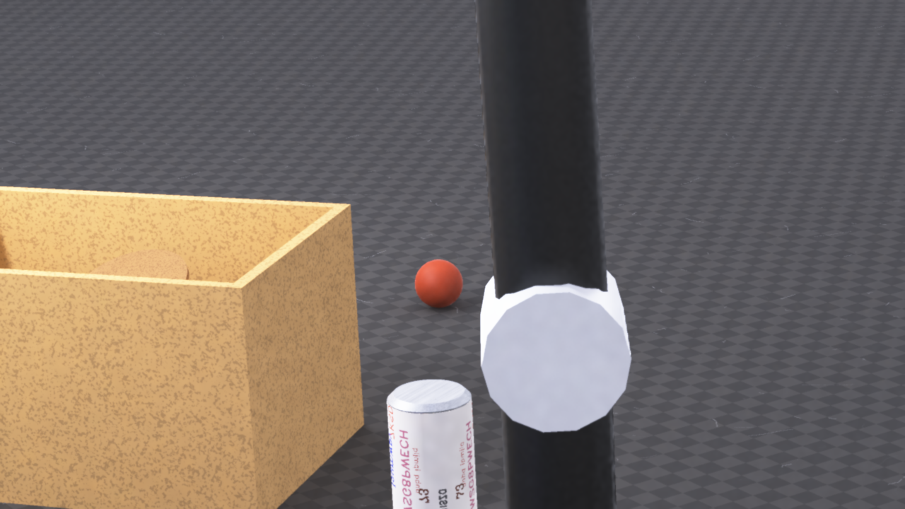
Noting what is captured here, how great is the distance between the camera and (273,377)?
201.3cm

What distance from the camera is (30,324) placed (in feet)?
6.616

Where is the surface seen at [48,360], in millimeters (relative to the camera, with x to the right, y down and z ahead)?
(-277, 73, 2020)

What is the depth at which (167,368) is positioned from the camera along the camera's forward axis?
1991mm

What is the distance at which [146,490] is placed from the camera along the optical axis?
2.025 meters

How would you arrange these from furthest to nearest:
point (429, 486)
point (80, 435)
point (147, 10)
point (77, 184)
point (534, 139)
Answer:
1. point (147, 10)
2. point (77, 184)
3. point (80, 435)
4. point (429, 486)
5. point (534, 139)

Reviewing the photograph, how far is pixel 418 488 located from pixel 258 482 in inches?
7.62

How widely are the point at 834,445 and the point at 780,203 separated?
2.017 feet

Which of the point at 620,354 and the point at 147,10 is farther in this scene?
the point at 147,10

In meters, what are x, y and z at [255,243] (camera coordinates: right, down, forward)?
(-0.144, -0.008, 2.158)

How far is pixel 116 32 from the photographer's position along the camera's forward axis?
11.508ft

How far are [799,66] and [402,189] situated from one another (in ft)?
1.942

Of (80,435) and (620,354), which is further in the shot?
(80,435)

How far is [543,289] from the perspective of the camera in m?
1.692

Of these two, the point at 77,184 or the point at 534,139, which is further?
the point at 77,184

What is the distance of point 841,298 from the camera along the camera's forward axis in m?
2.411

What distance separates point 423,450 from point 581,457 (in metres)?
0.136

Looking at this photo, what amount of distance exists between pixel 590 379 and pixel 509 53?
7.70 inches

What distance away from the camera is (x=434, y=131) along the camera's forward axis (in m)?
2.993

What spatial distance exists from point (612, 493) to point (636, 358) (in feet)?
1.775

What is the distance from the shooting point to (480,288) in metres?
2.486

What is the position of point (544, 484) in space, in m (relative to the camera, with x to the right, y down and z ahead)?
(0.054, 0.136, 1.736)

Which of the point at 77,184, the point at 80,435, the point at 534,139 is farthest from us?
the point at 77,184
